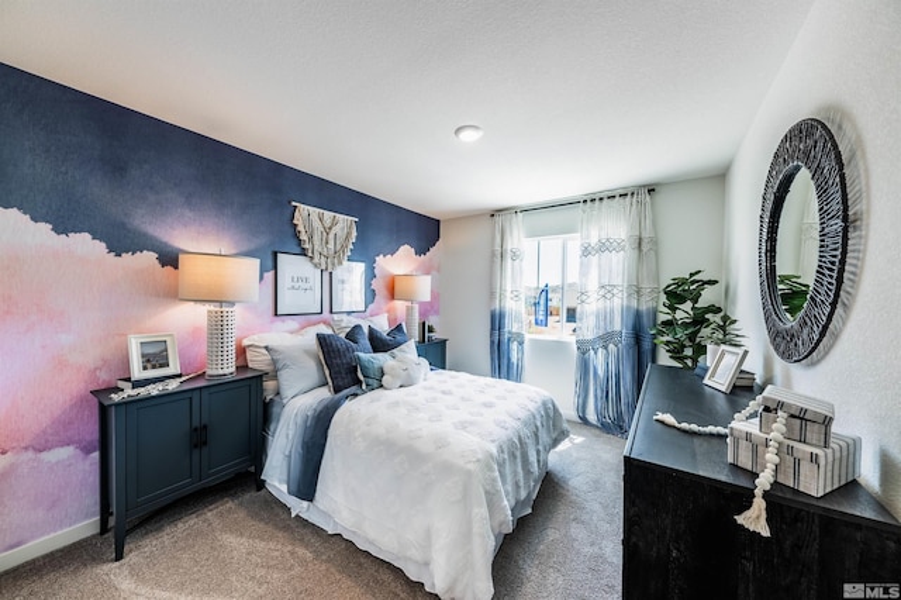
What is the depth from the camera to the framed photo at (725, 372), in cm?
165.2
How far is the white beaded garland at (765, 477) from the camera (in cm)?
77.3
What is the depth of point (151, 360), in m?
2.08
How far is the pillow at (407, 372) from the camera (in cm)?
257.9
